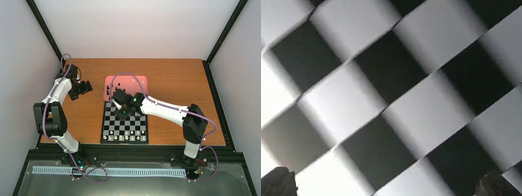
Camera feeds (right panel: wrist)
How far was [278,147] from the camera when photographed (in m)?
0.20

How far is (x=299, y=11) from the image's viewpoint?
0.645 ft

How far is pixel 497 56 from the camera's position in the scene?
0.20 m

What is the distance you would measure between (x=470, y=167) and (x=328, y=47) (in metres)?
0.10

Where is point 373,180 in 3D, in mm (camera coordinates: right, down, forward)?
(-9, 42, 204)

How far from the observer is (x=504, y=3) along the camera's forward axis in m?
0.19

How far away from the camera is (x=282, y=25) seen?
19.7 cm

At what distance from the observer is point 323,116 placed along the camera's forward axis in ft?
0.66

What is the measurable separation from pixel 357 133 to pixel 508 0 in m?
0.10

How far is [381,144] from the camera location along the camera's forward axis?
0.20 meters

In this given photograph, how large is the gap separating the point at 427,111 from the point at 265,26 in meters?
0.10

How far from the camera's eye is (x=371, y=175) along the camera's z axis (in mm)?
203

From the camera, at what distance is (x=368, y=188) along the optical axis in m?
0.20

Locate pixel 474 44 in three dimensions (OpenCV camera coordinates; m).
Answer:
(0.043, -0.028, 0.196)

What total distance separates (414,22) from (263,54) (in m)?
0.08

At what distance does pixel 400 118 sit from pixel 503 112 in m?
0.05

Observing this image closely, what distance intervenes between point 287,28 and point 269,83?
0.03 m

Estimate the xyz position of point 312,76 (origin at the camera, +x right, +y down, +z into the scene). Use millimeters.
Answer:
(-41, -11, 199)
